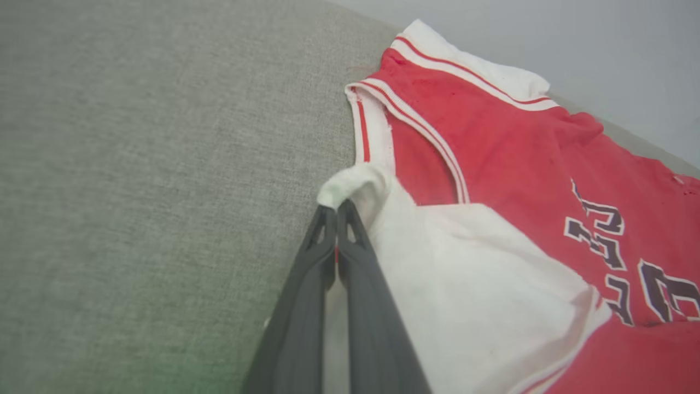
[request] Pixel column 641, row 193 — depth?
[reply] 221 mm
[request] distance camera pixel column 359, row 261
[reply] 75 mm
[request] How do pixel column 356, row 137 and pixel column 83, row 370 compare, which is closer to the camera?
[reply] Pixel column 83, row 370
[request] Determine whether pixel column 550, row 214 is located at a distance greater than 73 mm from the camera. Yes or no?
[reply] Yes
[request] how far is it pixel column 550, row 214 to pixel column 121, row 196
[reply] 224 mm
[request] Say the depth of pixel column 121, row 196.
[reply] 105 mm
